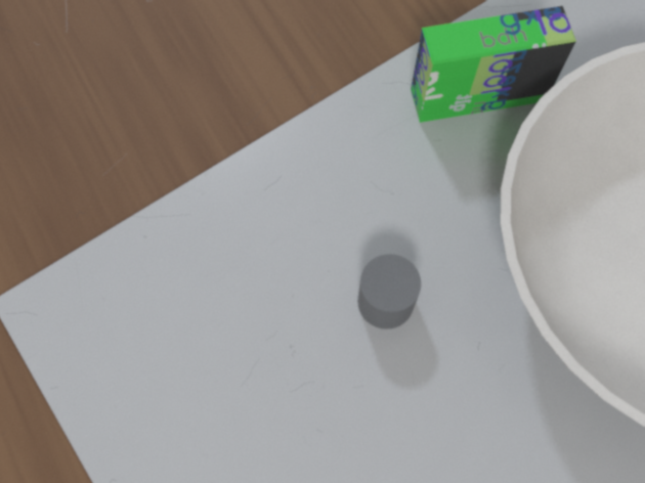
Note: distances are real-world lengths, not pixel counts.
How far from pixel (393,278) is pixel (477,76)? about 8.0 cm
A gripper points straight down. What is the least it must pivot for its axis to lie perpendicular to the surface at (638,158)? about 30 deg
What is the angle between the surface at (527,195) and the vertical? about 38 deg
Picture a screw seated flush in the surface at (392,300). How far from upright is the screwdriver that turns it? about 0 deg
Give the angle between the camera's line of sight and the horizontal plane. about 68 deg
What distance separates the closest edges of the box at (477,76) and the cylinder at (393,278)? about 6.3 cm
